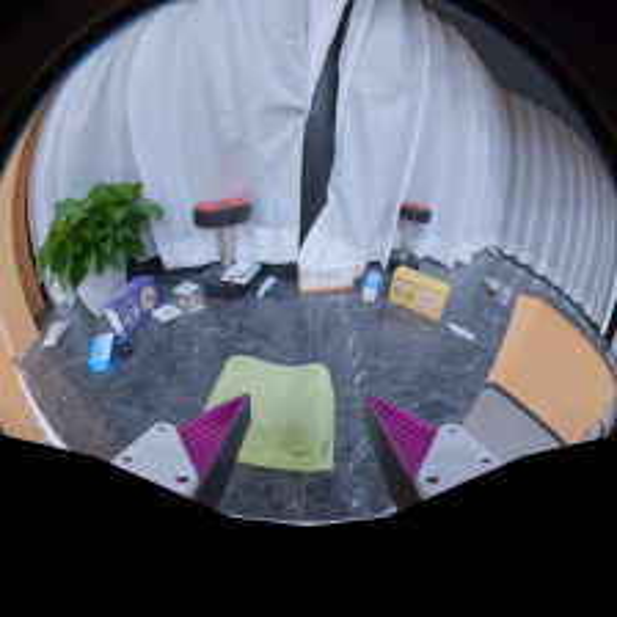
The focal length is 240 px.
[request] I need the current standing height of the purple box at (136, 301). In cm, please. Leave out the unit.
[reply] 9.5
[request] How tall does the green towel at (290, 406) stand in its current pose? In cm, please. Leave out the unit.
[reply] 4.3
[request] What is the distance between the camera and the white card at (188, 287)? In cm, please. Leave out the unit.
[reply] 70.2
